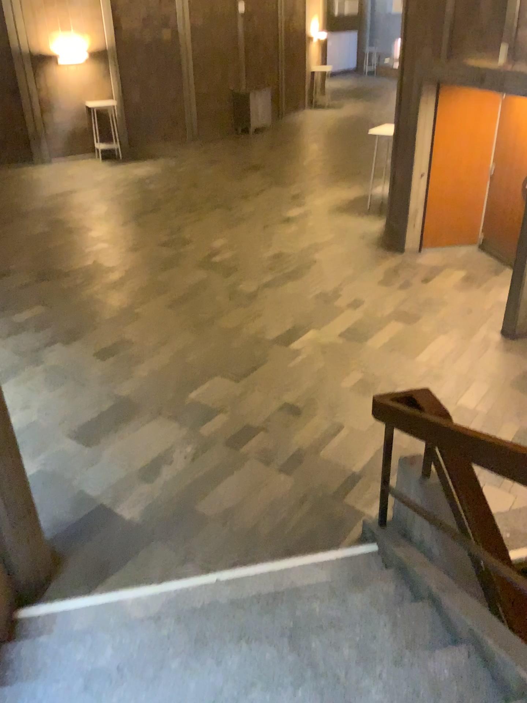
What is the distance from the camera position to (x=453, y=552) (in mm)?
2998

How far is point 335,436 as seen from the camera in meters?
4.39

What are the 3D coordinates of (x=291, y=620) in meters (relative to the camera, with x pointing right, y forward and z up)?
(0.13, 2.64, -1.25)

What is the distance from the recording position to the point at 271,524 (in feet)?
11.9

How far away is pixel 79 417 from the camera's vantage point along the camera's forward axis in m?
4.65

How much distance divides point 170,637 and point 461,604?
4.17ft

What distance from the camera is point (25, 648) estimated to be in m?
2.69

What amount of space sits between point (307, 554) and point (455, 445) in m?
1.49

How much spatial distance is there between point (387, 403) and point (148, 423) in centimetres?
219

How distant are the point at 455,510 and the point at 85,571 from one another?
205 cm

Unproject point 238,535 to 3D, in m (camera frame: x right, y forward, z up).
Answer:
(-0.14, 3.55, -1.16)

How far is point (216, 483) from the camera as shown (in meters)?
3.96

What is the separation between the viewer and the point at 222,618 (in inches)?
107

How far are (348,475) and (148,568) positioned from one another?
1474mm

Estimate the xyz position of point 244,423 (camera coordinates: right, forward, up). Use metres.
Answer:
(-0.14, 4.57, -0.62)

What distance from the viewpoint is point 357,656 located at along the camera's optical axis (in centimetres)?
231

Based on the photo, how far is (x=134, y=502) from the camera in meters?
3.82

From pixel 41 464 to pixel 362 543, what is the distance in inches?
90.9
